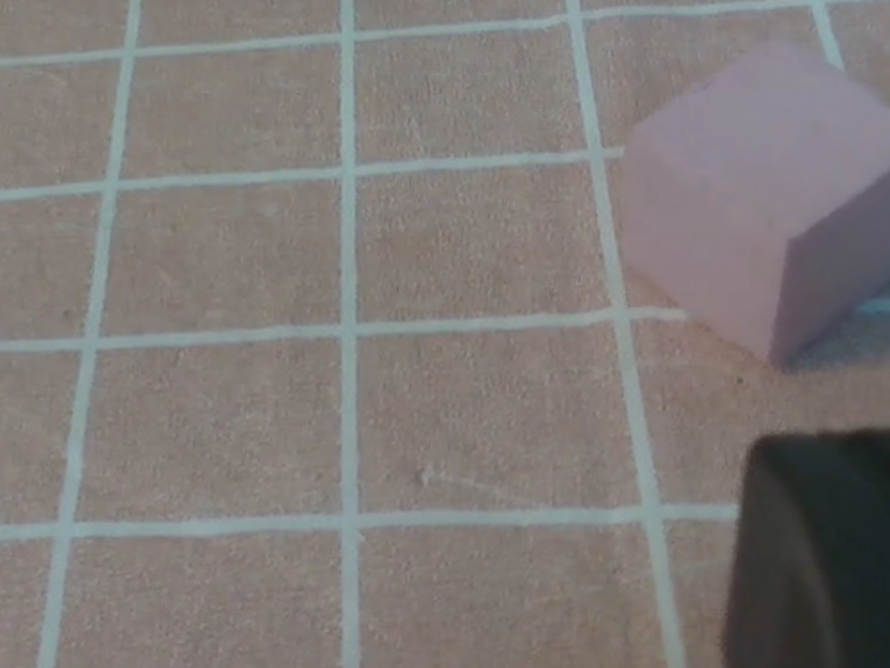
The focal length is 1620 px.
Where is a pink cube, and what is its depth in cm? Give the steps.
Location: (780, 167)
Endpoints: (696, 318), (843, 73)
Span in pixels = √((843 − 696)² + (318 − 73)²) = 286 px
Physical span ≈ 4.7 cm
Distance = focal length × physical span ÷ span in pixels = 1620 × 4.7 ÷ 286 = 26.6 cm
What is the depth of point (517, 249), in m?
0.298
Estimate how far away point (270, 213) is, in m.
0.314
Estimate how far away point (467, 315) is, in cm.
28.9
